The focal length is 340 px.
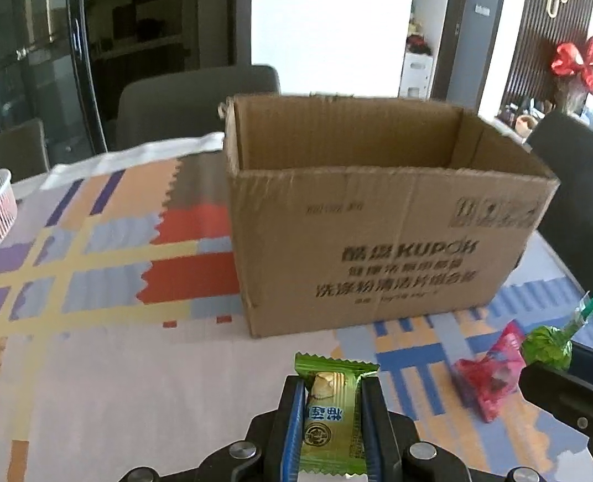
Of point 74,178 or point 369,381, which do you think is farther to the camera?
point 74,178

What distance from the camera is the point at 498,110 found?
2.101 m

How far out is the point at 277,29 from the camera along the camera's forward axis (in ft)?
3.688

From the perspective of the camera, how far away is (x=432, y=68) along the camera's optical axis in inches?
119.91

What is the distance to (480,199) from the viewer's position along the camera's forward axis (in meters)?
0.197

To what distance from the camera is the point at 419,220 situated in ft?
0.667

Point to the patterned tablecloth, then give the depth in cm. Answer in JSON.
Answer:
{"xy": [104, 384], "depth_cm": 23.3}

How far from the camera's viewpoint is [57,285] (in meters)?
0.323

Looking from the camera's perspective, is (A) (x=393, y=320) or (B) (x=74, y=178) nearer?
(A) (x=393, y=320)

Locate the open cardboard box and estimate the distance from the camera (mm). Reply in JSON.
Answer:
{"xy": [380, 213], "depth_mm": 197}

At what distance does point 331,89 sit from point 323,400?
4.547 feet

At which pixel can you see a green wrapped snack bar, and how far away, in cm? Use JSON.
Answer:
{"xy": [331, 418], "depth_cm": 10.3}

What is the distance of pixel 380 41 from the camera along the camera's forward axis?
1177 millimetres

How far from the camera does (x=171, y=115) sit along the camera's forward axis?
2.234 ft

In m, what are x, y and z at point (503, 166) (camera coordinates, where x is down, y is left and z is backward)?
(-0.075, -0.182, -0.261)

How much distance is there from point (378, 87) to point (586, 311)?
141.5 centimetres

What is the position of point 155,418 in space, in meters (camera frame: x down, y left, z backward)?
(0.126, 0.110, -0.214)

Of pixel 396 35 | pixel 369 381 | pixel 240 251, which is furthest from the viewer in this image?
pixel 396 35

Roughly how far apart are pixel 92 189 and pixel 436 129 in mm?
506

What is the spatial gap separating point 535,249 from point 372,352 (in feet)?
0.939
